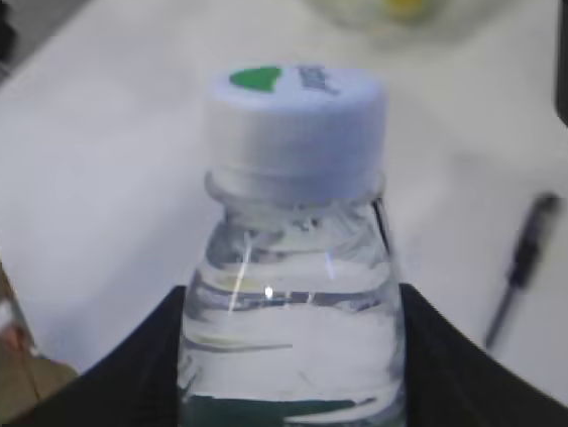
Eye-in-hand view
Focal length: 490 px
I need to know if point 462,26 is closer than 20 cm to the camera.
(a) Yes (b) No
b
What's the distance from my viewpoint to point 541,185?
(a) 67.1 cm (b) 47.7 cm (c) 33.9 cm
c
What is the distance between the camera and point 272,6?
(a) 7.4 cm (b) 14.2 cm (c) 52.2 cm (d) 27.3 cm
c
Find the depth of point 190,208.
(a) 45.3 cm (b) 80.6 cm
a
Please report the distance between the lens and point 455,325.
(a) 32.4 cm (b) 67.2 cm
a
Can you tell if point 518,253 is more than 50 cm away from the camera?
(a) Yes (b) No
b
